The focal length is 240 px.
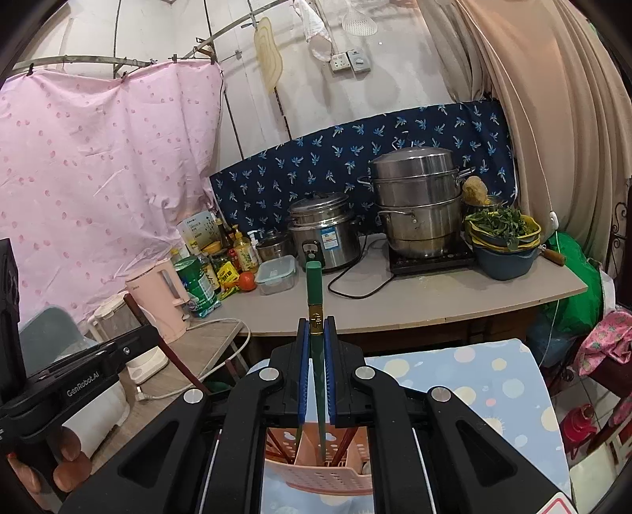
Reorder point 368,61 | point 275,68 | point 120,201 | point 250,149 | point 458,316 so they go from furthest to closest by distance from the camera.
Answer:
1. point 250,149
2. point 368,61
3. point 275,68
4. point 120,201
5. point 458,316

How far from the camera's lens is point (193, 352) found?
0.59 meters

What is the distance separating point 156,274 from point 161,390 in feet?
1.14

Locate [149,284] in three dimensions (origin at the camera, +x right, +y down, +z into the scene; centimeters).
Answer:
(-50.5, 5.5, 61.1)

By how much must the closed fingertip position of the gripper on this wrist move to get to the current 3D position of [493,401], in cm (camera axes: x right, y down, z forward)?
(31.1, 20.5, 17.3)

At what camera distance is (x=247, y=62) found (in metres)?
0.91

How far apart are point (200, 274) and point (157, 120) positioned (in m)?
0.73

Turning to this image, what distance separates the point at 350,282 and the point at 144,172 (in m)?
0.94

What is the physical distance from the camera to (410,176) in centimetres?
60.4

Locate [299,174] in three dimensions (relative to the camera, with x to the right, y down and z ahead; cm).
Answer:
(-8.2, -40.6, 104.3)

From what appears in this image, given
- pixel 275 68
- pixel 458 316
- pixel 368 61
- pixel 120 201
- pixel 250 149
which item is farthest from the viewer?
pixel 250 149

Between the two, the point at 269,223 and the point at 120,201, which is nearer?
the point at 120,201

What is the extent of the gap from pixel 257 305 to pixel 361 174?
0.67m

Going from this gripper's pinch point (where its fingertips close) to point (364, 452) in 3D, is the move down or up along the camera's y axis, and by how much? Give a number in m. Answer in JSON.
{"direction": "down", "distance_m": 0.236}

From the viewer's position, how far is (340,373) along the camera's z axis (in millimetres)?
78

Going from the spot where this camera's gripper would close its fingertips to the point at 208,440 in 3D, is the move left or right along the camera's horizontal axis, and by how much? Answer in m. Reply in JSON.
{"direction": "left", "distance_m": 0.034}

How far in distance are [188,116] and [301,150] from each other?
600 mm

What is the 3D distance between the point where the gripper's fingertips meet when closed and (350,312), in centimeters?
53.4

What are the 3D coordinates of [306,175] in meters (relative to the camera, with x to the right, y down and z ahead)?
(-0.051, -0.399, 1.038)

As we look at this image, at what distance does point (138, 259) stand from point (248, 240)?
510mm

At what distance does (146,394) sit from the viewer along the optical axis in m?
0.43

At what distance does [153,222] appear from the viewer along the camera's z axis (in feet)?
2.74

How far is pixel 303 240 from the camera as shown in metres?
0.86

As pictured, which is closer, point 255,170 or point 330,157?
point 330,157

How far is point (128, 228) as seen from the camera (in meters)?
0.69

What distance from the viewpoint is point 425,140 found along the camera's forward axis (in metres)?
0.85

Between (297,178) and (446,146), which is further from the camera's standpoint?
(297,178)
